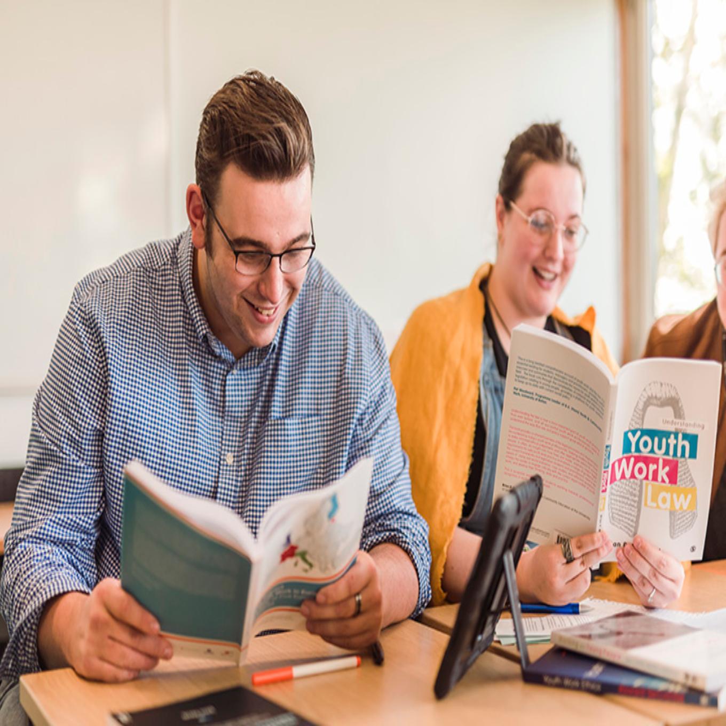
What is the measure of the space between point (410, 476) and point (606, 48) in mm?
2973

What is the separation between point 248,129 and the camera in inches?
58.0

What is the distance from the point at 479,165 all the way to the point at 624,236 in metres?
0.89

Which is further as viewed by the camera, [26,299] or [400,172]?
[400,172]

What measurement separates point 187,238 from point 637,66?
126 inches

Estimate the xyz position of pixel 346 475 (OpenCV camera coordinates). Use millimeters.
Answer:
(-20, 134, 1085)

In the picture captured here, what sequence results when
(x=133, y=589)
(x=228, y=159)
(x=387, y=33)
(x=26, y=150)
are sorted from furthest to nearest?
(x=387, y=33), (x=26, y=150), (x=228, y=159), (x=133, y=589)

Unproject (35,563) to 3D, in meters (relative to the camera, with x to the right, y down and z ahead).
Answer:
(-0.47, 0.29, 1.33)

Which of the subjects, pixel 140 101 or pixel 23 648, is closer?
pixel 23 648

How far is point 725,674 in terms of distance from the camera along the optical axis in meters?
1.12

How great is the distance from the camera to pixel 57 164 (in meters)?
3.01

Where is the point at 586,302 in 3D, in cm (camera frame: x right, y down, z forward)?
(103, -28, 424)

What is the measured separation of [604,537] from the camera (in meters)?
1.38

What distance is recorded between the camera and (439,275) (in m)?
3.81

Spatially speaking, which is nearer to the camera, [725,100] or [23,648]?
[23,648]

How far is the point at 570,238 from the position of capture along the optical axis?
85.4 inches

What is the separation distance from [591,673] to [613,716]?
0.09 meters

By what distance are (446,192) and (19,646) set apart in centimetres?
286

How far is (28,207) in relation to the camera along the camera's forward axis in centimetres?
296

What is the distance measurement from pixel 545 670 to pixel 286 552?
368 millimetres

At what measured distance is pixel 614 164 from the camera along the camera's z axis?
4281 millimetres

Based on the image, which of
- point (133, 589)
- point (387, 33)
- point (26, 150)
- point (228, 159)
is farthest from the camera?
point (387, 33)

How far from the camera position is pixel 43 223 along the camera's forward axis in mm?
2994
